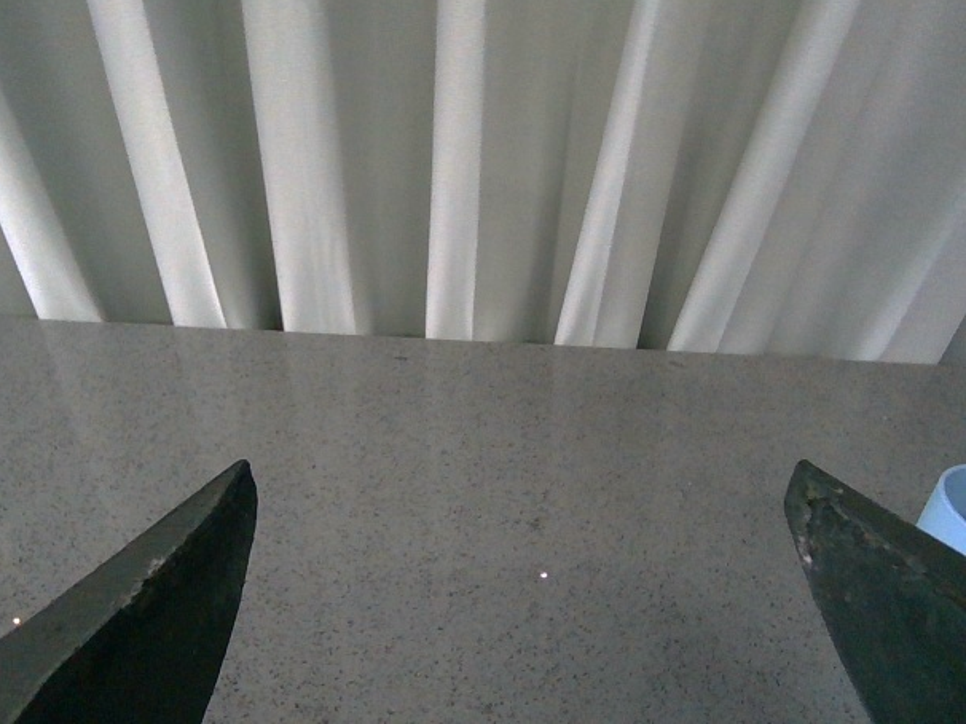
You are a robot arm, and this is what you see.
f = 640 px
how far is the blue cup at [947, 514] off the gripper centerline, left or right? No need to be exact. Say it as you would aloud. twenty-five centimetres right
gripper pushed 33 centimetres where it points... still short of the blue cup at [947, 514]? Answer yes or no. no
